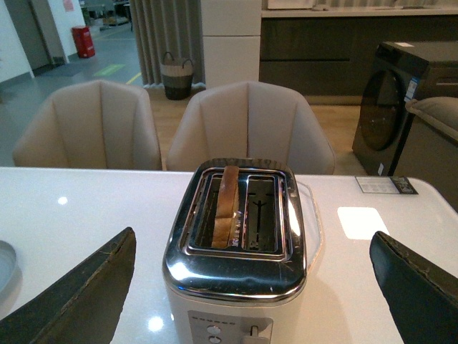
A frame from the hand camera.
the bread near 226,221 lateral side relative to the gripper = left
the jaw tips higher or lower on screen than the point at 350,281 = higher
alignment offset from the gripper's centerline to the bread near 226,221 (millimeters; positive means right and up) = [-11, -138]
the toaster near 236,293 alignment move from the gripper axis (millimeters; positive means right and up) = [-1, -162]
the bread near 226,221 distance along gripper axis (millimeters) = 179
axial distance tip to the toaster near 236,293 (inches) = 4.0
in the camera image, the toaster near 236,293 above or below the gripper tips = below
